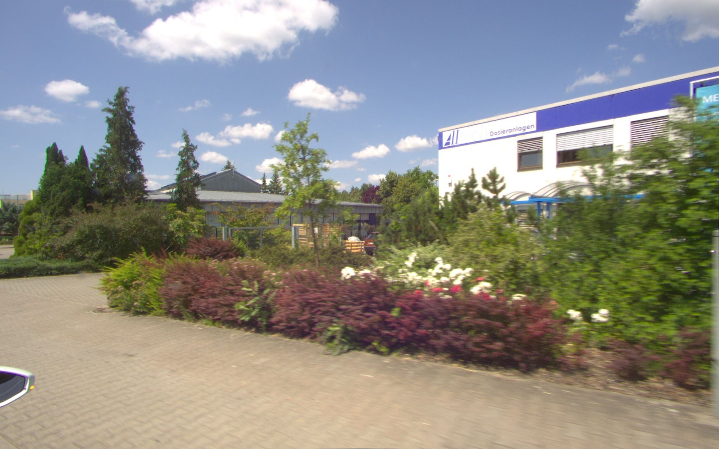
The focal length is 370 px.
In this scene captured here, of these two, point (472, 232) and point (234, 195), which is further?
point (234, 195)

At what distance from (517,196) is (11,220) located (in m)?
47.5

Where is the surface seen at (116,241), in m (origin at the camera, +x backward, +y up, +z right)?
(-14.61, -0.38, -9.67)

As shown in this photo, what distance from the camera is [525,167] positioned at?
15807 millimetres

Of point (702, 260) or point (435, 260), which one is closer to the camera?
point (702, 260)

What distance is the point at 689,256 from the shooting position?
3822 mm

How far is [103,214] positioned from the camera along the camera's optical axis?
48.2 ft

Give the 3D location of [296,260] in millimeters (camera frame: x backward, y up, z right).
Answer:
(-10415, -783, -1811)

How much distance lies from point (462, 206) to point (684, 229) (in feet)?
13.9

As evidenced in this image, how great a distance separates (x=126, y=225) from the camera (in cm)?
1488

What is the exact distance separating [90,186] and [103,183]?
1.91 feet

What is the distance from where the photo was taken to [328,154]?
7.71 m

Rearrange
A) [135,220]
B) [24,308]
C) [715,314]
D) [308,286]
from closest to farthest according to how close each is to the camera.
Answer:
[715,314] → [308,286] → [24,308] → [135,220]

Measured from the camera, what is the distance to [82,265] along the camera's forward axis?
14.0 meters

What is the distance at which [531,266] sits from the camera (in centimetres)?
634

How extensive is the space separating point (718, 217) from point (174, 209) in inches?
719

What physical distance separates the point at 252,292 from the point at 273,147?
3.76m

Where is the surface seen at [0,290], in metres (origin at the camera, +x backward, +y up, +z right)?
(-9.47, -1.47, -9.26)

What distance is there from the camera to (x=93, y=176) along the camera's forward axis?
1748cm

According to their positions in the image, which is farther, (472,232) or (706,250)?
(472,232)

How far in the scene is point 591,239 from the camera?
592cm

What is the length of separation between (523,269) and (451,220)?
2392 mm

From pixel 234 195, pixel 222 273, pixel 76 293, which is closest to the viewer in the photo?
pixel 222 273
